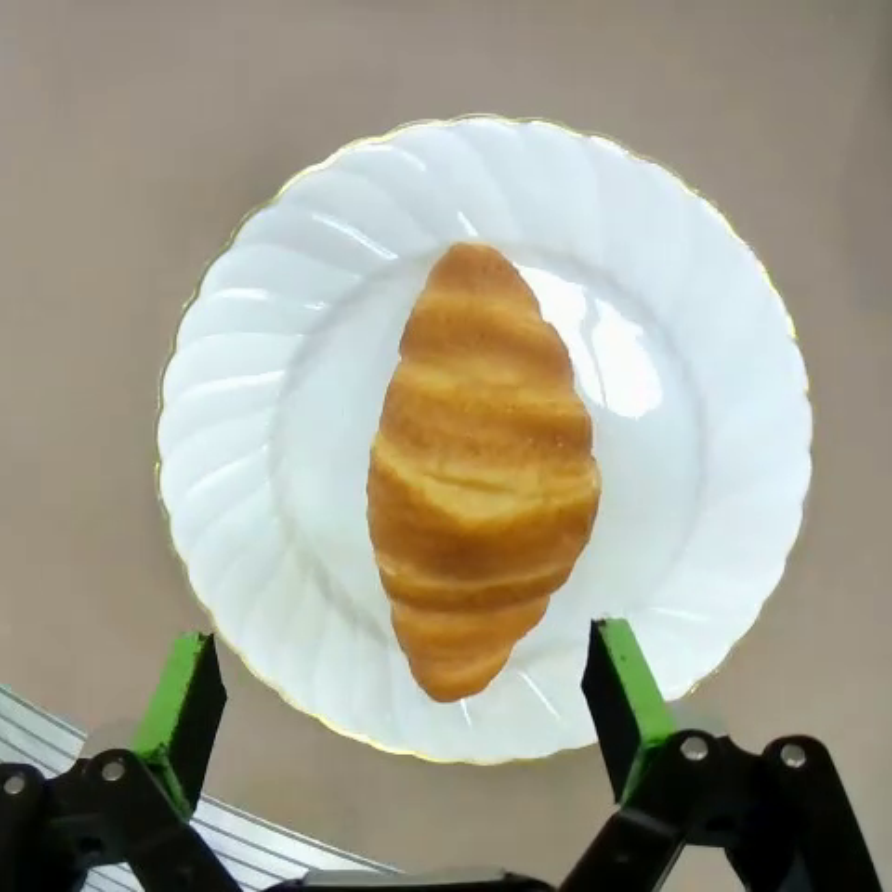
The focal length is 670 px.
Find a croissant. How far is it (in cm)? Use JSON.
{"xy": [484, 465], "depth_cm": 17.7}
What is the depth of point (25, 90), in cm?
20.5
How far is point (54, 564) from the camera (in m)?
0.256
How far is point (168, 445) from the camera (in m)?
0.220
